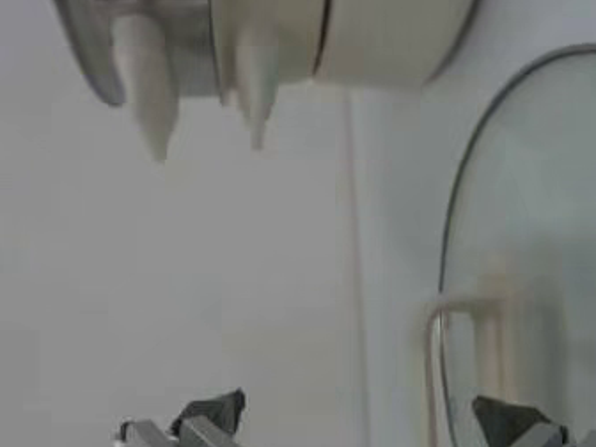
I'd like the distance from the camera to point <414, 259>.
Options: 0.816 meters | 0.474 meters | 0.275 meters
0.474 meters
Depth reading at point <345, 73>?
Options: 0.771 meters | 0.369 meters
0.369 meters
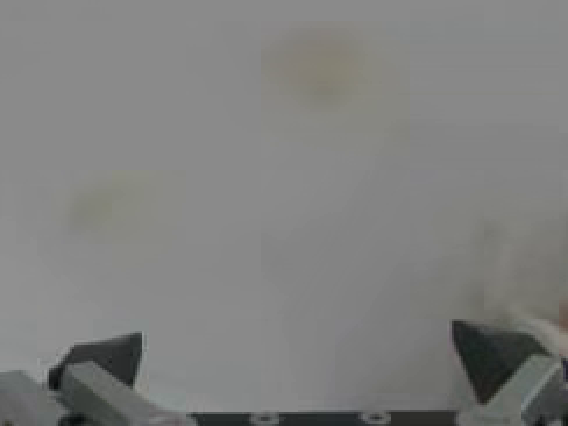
I'd like the distance from the camera to point <108, 199>.
Options: 0.676 meters | 0.432 meters | 1.059 meters | 1.658 meters
0.676 meters
Depth reading at point <229, 73>?
Options: 0.474 meters | 0.665 meters
0.665 meters
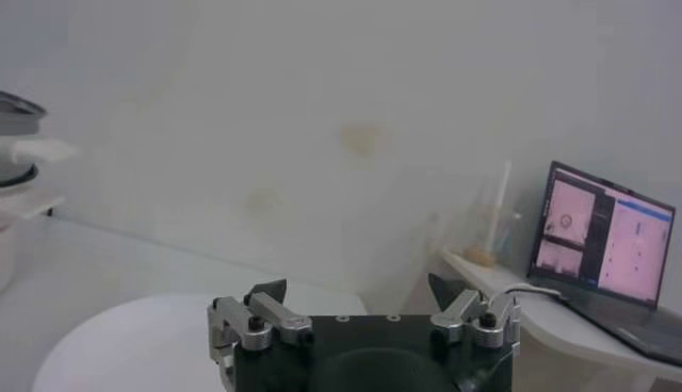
I'd like the distance from the camera to point <502, 196>.
Options: 3.073 meters | 1.484 meters | 0.717 meters
0.717 meters
Depth reading at point <579, 291>?
Options: 0.687 meters | 0.354 meters
0.687 meters
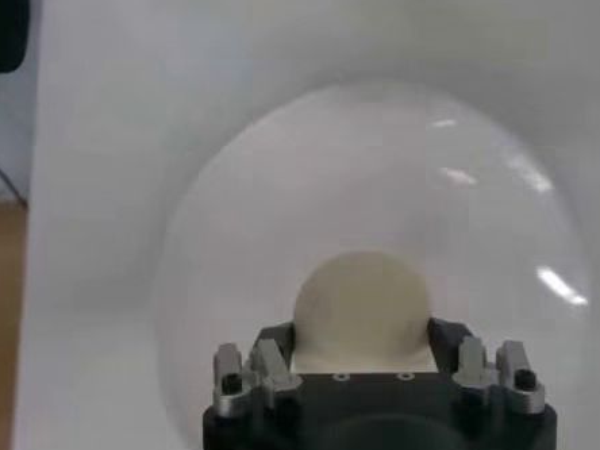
I'd like the distance from the camera to point <62, 157>.
Options: 0.184 meters | 0.112 meters | 0.303 meters | 0.068 meters
0.303 meters
Depth reading at point <115, 257>?
Options: 0.196 meters | 0.304 meters | 0.471 meters
0.304 meters
